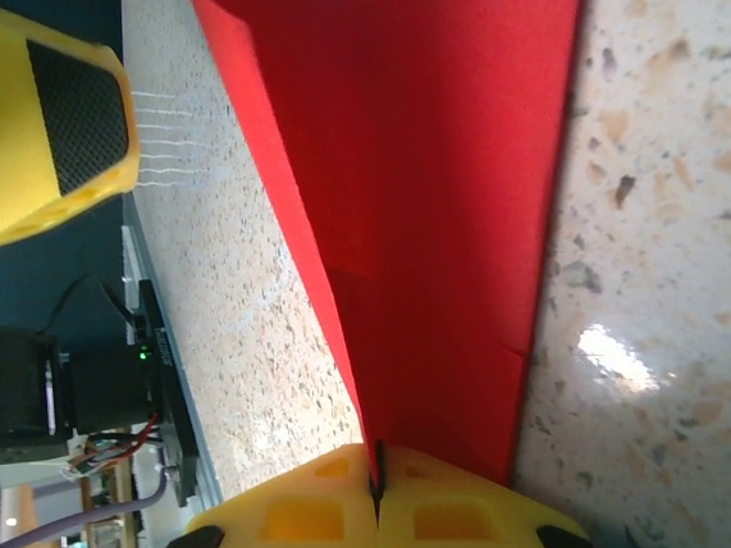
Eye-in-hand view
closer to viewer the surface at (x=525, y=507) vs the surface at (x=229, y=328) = surface at (x=525, y=507)
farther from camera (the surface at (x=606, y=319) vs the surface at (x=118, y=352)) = surface at (x=118, y=352)
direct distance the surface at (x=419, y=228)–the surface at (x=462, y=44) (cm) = 2.6
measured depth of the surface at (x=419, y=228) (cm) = 7.7
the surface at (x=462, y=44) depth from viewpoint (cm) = 6.8
